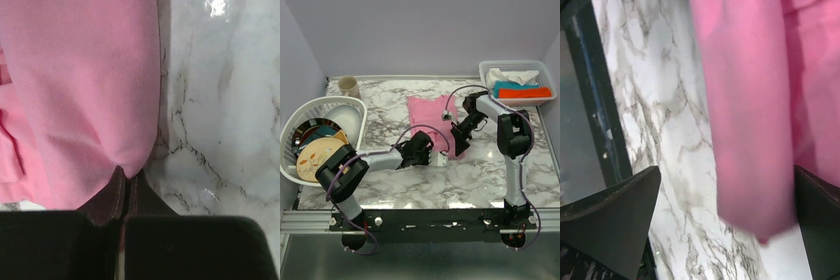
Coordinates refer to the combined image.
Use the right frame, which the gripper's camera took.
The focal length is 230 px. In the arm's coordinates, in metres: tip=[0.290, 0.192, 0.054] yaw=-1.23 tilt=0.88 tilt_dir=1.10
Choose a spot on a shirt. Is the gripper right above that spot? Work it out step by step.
Shirt: at (750, 117)
Going straight down, the gripper lands at: (724, 171)
Error right in the image: about 0.017 m
Error up in the image: about 0.037 m
Image right, in the arm's axes = (cos(yaw), sin(yaw)) = (cos(-1.23), sin(-1.23)) = (0.334, -0.942)
Image up, in the arm's axes = (-sin(yaw), cos(yaw)) = (0.942, 0.334)
Move = error right * image right + error up * image up = 0.017 * (0.334, -0.942) + 0.037 * (0.942, 0.334) = (0.041, -0.004) m
Target = tip + move = (0.290, 0.192) + (0.041, -0.004) = (0.331, 0.188) m
Distance to move = sqrt(0.041^2 + (-0.004)^2) = 0.041 m
Lined up (within 0.02 m)? 0.041 >= 0.02, so no
